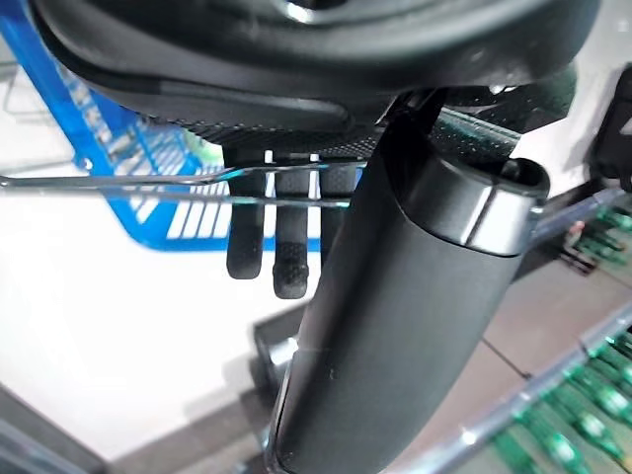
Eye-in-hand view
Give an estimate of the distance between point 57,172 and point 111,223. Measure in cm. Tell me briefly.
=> It comes to 13.6 centimeters.
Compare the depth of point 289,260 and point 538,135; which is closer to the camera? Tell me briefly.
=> Point 289,260 is nearer.
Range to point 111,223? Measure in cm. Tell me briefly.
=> It's roughly 67.1 centimeters from the lens.
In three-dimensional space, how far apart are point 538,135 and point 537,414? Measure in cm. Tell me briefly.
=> Straight line: 102.3 centimeters.
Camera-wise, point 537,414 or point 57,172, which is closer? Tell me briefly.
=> Going with point 57,172.
